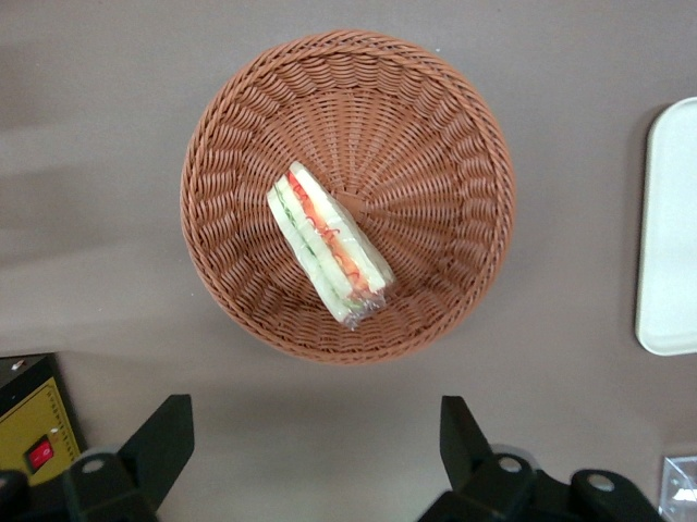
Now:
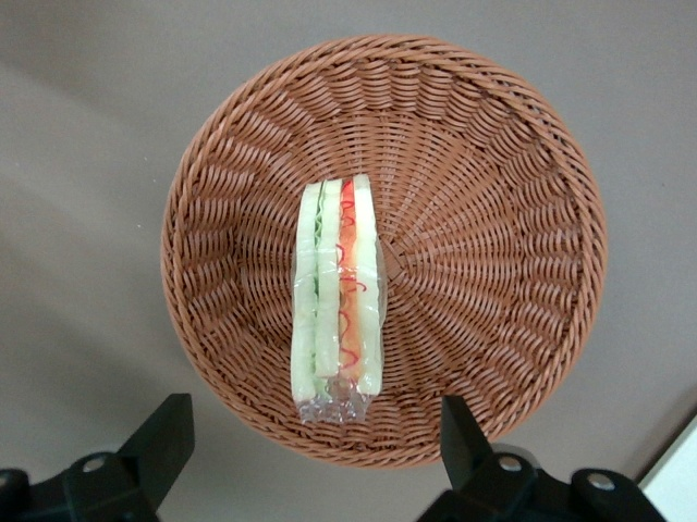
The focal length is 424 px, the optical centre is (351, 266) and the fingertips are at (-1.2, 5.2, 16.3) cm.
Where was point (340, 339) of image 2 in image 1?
[343, 270]
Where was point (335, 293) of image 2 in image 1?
[324, 246]
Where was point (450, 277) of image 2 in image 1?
[405, 202]
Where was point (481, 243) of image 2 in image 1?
[420, 166]
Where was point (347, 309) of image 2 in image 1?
[336, 250]
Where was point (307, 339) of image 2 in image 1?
[324, 283]
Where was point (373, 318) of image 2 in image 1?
[352, 244]
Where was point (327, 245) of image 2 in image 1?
[300, 221]
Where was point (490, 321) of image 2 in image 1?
[448, 224]
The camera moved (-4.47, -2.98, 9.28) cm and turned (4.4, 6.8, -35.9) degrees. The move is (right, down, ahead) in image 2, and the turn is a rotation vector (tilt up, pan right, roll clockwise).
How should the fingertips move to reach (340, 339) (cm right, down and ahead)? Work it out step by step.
Match in image 1: (343, 270)
Lens distortion: small
Without the rotation = (343, 270) rotated by (-4.4, -6.8, 35.9) degrees = (285, 280)
Shift in y = 280 - 339 = -59 px
Pixels from centre = 280 - 266 = 14 px
Depth = (focal length * move down - pixels from centre * move ahead) / shift = (424 * (-2.98) - 14 * 9.28) / (-59) = (-1263.52 - 129.92) / (-59) = -1393.44 / (-59) = 23.6 cm
Right of the camera = (x - centre x) * depth / focal length = (340 - 351) * 23.6 / 424 = -0.6 cm
Down from the camera = (y - centre y) * depth / focal length = (339 - 266) * 23.6 / 424 = 4.1 cm
From the fingertips = (right, down, depth) - fingertips = (-0.6, 4.1, 23.6) - (-1.2, 5.2, 16.3) = (0.6, -1.1, 7.3) cm
Between the fingers? no
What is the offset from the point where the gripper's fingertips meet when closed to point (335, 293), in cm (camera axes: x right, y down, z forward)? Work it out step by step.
Match in image 1: (324, 246)
Lens distortion: small
Without the rotation = (324, 246) rotated by (-4.4, -6.8, 35.9) degrees = (283, 249)
Shift in x = 283 - 335 = -52 px
Pixels from centre = 283 - 351 = -68 px
Depth = (focal length * move right - pixels from centre * move ahead) / shift = (424 * (-4.47) - (-68) * 9.28) / (-52) = (-1895.28 - (-631.04)) / (-52) = -1264.24 / (-52) = 24.3 cm
Right of the camera = (x - centre x) * depth / focal length = (335 - 351) * 24.3 / 424 = -0.9 cm
Down from the camera = (y - centre y) * depth / focal length = (293 - 266) * 24.3 / 424 = 1.5 cm
From the fingertips = (right, down, depth) - fingertips = (-0.9, 1.5, 24.3) - (-1.2, 5.2, 16.3) = (0.3, -3.7, 8.0) cm
Between the fingers? no
